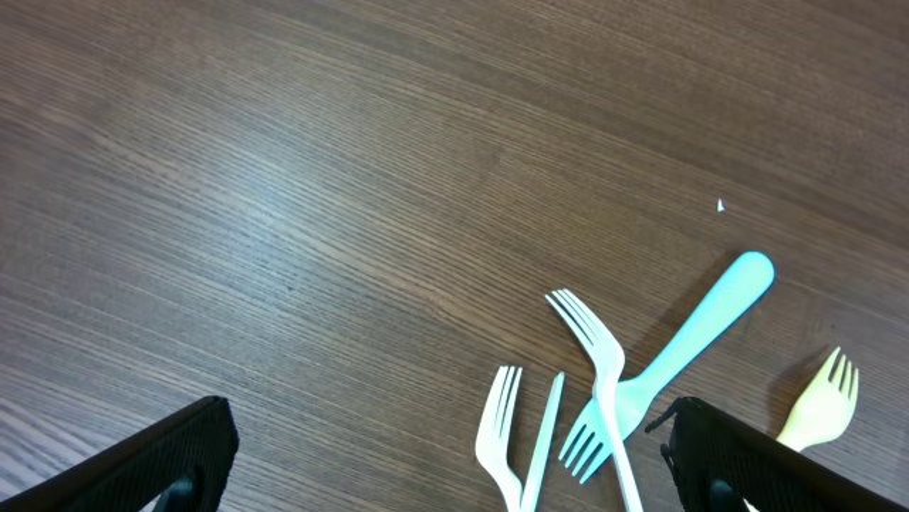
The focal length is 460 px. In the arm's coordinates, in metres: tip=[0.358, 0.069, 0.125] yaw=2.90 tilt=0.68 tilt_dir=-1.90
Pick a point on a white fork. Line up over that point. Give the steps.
White fork: at (493, 433)
Going straight down, the gripper lands at: (433, 385)
Offset right in the image ~ 0.030 m
Offset up in the image ~ -0.022 m
Image right, in the arm's axes = (cos(yaw), sin(yaw)) = (cos(2.90), sin(2.90)) = (-0.971, 0.239)
Image up, in the arm's axes = (-sin(yaw), cos(yaw)) = (-0.239, -0.971)
Move = offset right * image right + offset up * image up = 0.030 * (-0.971, 0.239) + (-0.022) * (-0.239, -0.971) = (-0.024, 0.029) m
Goal = tip + move = (0.358, 0.069) + (-0.024, 0.029) = (0.334, 0.098) m
Distance to move = sqrt((-0.024)**2 + 0.029**2) = 0.038 m
Lined up before moving (within 0.02 m)? 0.038 >= 0.02, so no
